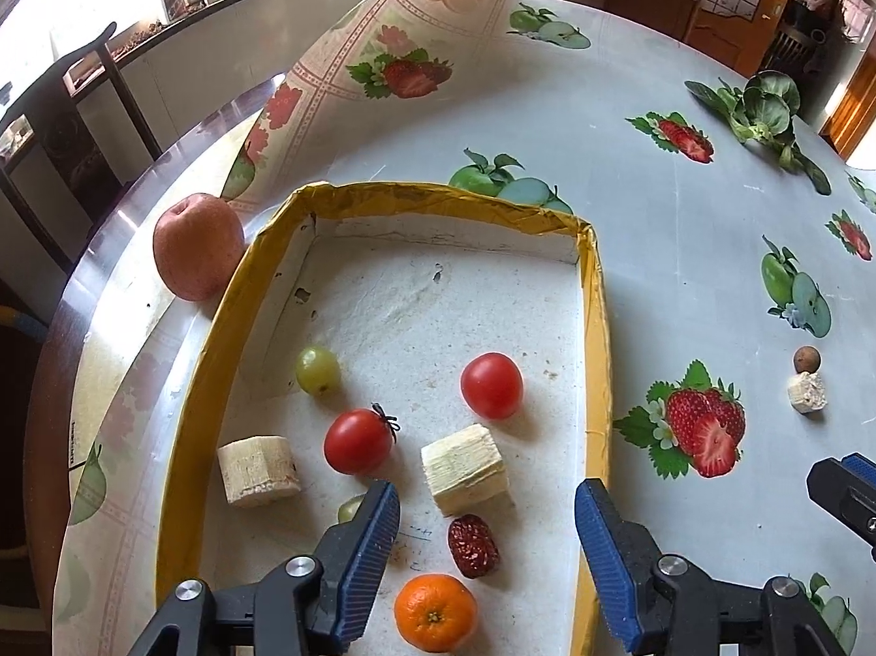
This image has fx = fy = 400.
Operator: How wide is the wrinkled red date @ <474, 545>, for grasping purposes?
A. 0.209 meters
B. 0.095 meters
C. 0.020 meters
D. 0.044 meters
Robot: C. 0.020 meters
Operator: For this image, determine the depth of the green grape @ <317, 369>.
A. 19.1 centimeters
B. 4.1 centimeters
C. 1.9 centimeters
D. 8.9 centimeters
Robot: A. 19.1 centimeters
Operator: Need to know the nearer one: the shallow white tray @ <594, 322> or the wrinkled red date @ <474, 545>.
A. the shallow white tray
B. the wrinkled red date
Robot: B. the wrinkled red date
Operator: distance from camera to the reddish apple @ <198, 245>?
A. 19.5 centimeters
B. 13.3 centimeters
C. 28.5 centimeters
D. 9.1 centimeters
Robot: A. 19.5 centimeters
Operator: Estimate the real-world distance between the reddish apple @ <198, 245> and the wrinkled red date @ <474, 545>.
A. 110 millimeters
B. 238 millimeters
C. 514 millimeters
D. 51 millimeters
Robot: B. 238 millimeters
